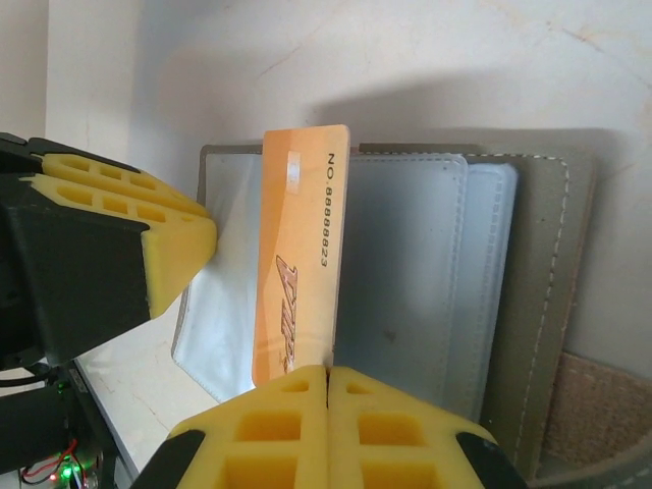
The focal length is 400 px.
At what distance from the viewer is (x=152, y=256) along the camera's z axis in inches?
5.07

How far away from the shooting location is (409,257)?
10.0cm

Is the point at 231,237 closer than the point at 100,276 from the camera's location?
No

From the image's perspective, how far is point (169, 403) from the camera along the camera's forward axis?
0.743 ft

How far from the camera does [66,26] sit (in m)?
0.40

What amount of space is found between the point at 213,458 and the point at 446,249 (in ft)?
0.21

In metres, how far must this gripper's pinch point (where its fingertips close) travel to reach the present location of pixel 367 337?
0.02

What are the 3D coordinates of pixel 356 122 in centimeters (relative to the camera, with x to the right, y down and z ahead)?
(1.0, -3.7, 12.2)

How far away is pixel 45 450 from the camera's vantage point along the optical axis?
338mm

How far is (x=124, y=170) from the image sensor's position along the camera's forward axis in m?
0.16

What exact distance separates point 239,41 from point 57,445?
0.37m

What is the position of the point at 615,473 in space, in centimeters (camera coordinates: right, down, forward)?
(5.4, 4.3, 7.4)

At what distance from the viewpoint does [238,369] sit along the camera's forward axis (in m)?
0.15

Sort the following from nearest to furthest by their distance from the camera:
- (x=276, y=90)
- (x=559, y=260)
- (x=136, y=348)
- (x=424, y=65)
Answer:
(x=559, y=260), (x=424, y=65), (x=276, y=90), (x=136, y=348)

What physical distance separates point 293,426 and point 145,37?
261 mm

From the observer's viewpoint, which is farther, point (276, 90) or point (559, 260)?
point (276, 90)

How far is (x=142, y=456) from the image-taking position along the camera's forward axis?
0.853 ft

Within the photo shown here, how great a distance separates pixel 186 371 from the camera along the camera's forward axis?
17.4cm

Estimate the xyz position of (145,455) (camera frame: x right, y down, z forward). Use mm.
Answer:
(-115, 136, 256)

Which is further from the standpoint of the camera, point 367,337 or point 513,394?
point 367,337

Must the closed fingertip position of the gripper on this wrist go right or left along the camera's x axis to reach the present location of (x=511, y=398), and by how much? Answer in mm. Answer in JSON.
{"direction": "right", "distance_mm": 40}

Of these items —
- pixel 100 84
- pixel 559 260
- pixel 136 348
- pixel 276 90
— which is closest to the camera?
pixel 559 260

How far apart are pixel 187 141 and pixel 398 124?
0.13 metres

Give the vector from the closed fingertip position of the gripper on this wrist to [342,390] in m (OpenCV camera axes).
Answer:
(0.002, -0.005, -0.015)

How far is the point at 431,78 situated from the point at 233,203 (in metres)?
0.09

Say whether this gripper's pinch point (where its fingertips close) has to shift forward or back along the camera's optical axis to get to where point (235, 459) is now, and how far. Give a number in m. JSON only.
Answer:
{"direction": "back", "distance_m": 0.036}

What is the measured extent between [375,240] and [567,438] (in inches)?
2.39
